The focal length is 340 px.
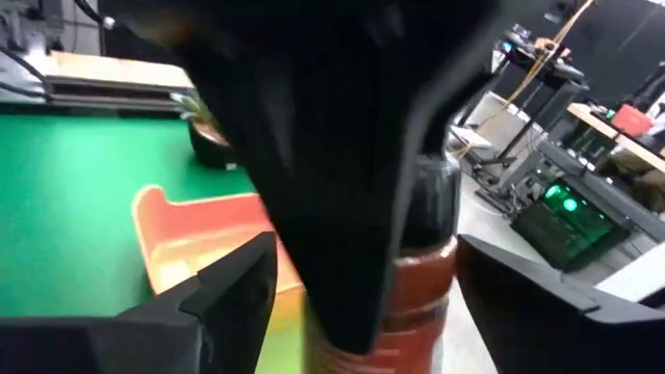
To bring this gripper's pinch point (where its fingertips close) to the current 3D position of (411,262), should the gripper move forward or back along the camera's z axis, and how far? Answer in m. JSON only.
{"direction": "back", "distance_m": 0.027}

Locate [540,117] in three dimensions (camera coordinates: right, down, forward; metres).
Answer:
(1.624, -0.568, 2.677)

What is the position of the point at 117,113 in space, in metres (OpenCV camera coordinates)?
(-0.321, -0.109, 0.486)

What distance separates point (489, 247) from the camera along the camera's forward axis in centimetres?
9.2

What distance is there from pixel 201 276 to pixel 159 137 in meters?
0.481

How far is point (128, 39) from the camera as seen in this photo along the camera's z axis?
123.1 cm

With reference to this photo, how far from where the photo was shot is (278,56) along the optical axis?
0.058m

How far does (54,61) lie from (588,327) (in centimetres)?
68.8

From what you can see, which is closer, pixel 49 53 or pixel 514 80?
pixel 49 53

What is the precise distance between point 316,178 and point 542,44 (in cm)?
281.3

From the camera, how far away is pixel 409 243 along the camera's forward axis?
0.277 ft

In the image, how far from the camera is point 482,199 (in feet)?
8.500

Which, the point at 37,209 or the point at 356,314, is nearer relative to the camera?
the point at 356,314

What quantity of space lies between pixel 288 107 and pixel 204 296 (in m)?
0.040

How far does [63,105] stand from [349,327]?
0.537m

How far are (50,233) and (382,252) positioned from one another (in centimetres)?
39.1

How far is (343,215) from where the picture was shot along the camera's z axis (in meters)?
0.069

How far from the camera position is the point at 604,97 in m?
2.423

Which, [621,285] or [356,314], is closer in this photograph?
[356,314]

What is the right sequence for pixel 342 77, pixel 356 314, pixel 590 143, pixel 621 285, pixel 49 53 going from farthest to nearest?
pixel 590 143, pixel 621 285, pixel 49 53, pixel 356 314, pixel 342 77

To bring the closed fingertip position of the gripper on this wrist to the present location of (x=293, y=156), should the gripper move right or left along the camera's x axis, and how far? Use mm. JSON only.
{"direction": "left", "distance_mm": 19}

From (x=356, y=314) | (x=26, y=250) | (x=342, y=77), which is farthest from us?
(x=26, y=250)

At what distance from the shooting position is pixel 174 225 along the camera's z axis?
0.356 m

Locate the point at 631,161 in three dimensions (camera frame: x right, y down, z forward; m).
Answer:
(1.973, -0.183, 2.241)

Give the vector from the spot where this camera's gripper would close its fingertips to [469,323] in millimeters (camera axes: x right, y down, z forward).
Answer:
(613, 624, 1484)

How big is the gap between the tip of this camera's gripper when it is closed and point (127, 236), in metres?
0.343

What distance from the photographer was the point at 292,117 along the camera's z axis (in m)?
0.064
